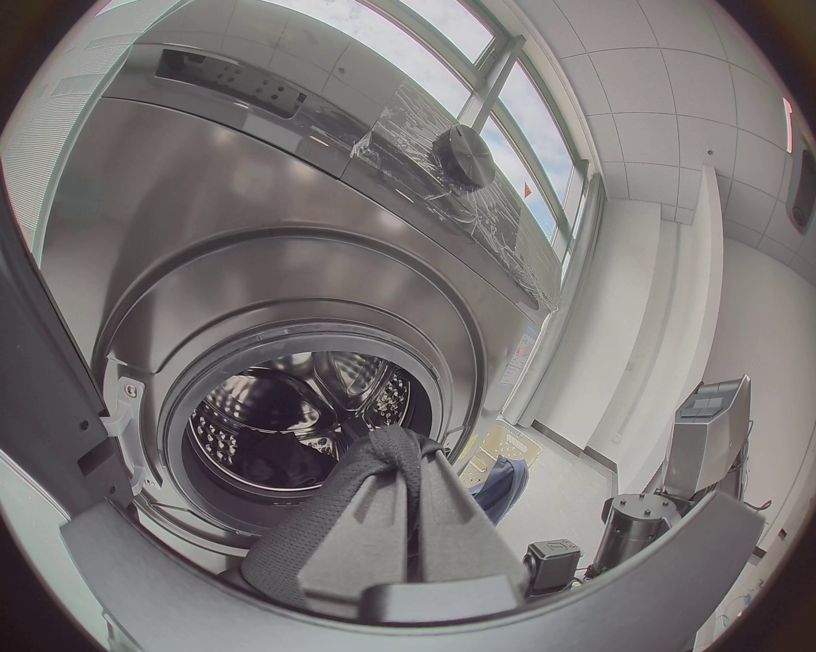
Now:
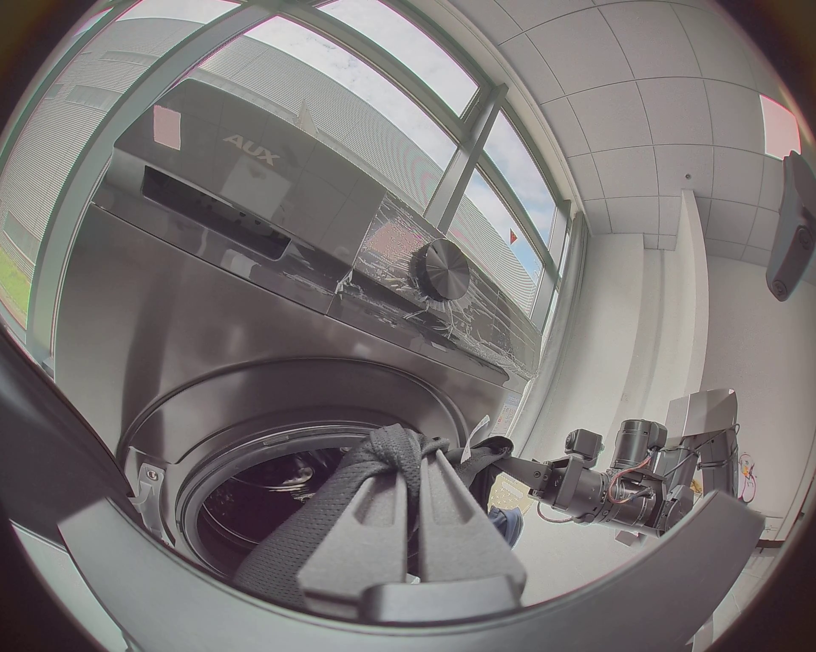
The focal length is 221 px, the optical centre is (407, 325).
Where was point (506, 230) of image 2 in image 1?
[520, 184]
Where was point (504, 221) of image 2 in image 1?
[519, 175]
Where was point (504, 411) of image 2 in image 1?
[523, 341]
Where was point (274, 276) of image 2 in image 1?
[285, 132]
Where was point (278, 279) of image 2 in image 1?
[289, 135]
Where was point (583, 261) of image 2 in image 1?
[598, 224]
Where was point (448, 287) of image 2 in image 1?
[474, 171]
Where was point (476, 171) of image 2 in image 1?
[490, 119]
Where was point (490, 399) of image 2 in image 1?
[510, 321]
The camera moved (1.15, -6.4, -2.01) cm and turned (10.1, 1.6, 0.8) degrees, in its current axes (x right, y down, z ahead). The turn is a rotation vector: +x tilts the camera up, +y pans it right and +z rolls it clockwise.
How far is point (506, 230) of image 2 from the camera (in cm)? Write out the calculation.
Same point in image 1: (520, 184)
Lens distortion: too large to triangulate
Depth ≈ 159.7 cm
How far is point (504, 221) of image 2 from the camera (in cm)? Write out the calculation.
Same point in image 1: (519, 175)
Lens distortion: too large to triangulate
Depth ≈ 156.0 cm
